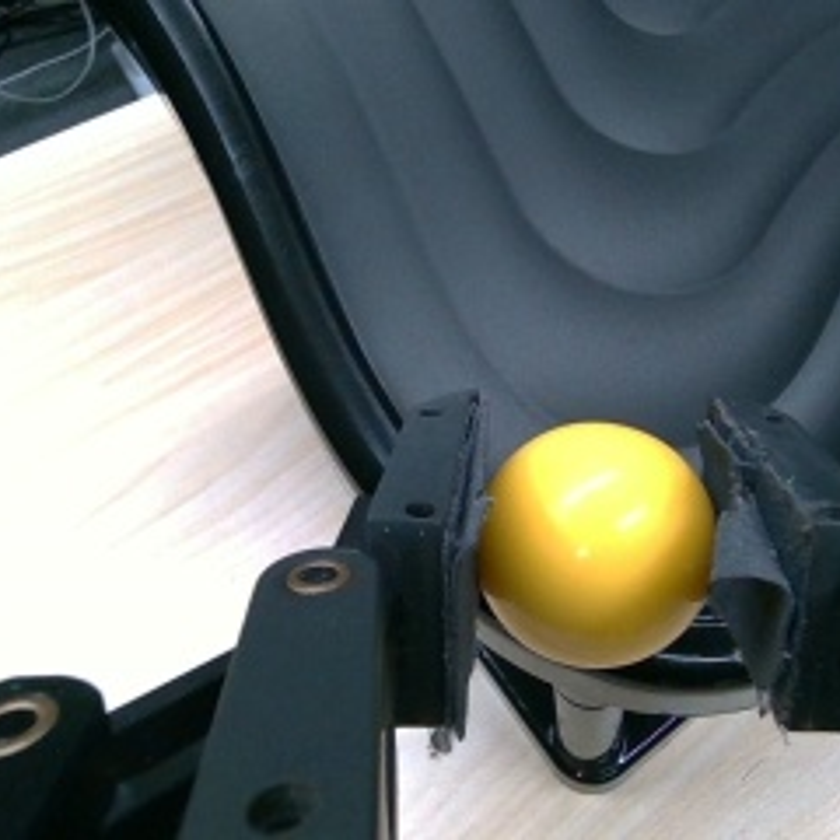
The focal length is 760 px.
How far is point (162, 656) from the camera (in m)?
0.233
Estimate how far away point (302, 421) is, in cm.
27.8
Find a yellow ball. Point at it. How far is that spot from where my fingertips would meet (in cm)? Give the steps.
Where the fingertips would meet: pixel (591, 471), depth ≈ 11.4 cm
Yellow ball: pixel (596, 540), depth ≈ 8.9 cm
Forward = object depth - fingertip depth = 8.9 - 11.4 = -2.5 cm
Right of the fingertips ≈ -0.1 cm
Down from the fingertips ≈ 0.7 cm
Distance = √(forward² + right² + down²) = √((-2.5)² + (-0.1)² + 0.7²) = 2.6 cm
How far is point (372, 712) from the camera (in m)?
0.056
